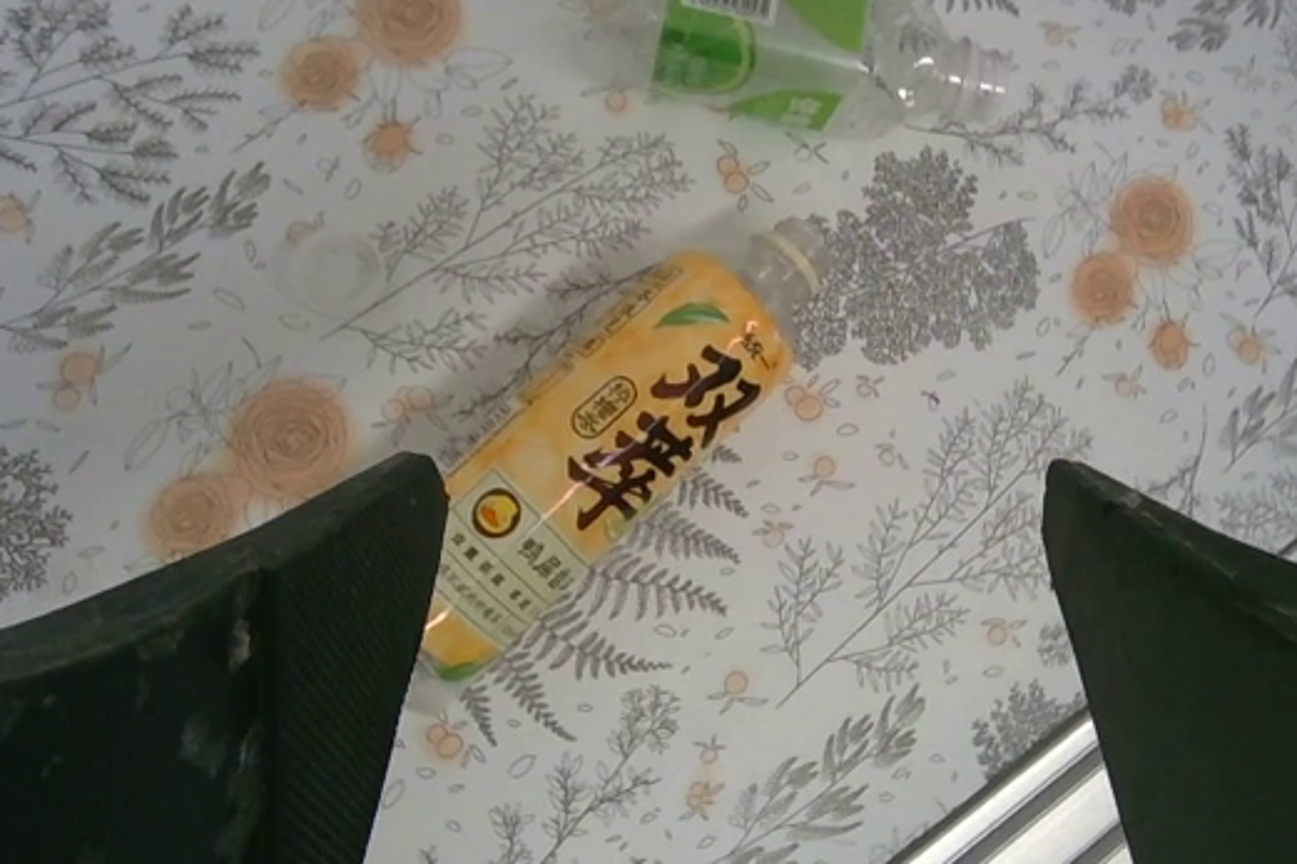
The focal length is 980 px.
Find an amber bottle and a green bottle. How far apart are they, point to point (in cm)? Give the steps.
Amber bottle: pixel (603, 476), depth ≈ 31.4 cm
Green bottle: pixel (765, 33), depth ≈ 35.0 cm
Gap across the image ≈ 16.4 cm
Depth gap = 35.0 − 31.4 = 3.6 cm
Distance = √(gap across the image² + depth gap²) = √(16.4² + 3.6²) = 16.8 cm
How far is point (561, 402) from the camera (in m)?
0.32
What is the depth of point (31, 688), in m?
0.07
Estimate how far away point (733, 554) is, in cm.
37.7
